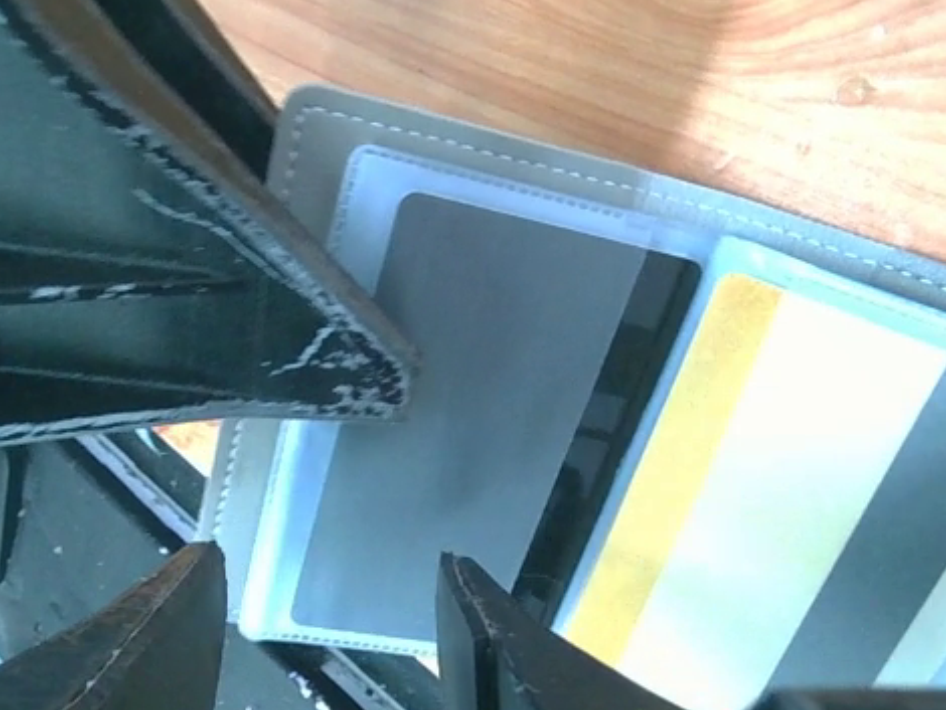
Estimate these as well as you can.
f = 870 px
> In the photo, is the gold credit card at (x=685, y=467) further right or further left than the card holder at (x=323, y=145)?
right
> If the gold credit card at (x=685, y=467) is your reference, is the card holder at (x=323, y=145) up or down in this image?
up
